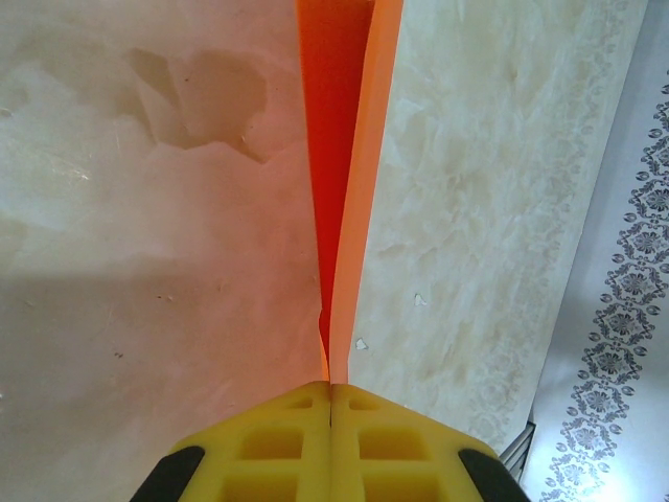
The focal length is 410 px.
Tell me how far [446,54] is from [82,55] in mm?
159

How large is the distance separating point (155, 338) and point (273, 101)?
7.7 cm

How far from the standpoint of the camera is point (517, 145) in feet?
0.957

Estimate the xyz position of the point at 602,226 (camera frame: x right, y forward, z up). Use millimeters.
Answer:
(401, 594, 41)

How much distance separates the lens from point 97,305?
0.100 meters

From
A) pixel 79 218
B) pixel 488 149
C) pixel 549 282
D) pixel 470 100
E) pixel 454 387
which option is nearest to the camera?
pixel 79 218

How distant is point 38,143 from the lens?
0.083m

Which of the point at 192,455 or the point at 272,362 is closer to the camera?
the point at 192,455

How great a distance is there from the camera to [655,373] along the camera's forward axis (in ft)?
1.813

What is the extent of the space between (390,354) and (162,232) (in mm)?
148

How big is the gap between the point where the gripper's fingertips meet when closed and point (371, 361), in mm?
117

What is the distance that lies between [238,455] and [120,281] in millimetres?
59

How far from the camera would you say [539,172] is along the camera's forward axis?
0.347 metres

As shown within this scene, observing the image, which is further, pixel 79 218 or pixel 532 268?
pixel 532 268

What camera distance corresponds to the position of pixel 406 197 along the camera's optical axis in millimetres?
194

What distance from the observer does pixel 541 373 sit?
643mm

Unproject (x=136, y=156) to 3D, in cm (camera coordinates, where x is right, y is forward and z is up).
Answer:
(-4.6, 9.8, 2.4)

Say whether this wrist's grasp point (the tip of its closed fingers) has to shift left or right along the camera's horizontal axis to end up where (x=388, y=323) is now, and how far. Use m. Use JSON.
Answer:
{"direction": "right", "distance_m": 0.030}

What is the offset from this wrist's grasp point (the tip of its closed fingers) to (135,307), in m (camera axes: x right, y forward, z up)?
(-0.051, 0.013, 0.020)

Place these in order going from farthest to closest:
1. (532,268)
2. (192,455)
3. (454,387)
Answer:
(532,268)
(454,387)
(192,455)

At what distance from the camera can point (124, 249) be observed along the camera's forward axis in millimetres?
101

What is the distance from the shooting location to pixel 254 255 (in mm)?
133

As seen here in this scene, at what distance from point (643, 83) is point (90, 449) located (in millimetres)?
743

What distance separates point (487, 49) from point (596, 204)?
0.489 metres

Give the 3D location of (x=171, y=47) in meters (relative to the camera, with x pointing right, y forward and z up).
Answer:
(-0.037, 0.098, 0.050)

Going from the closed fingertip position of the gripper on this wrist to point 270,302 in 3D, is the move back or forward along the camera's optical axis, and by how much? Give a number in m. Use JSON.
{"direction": "forward", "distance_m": 0.050}

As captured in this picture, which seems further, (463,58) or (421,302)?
(421,302)
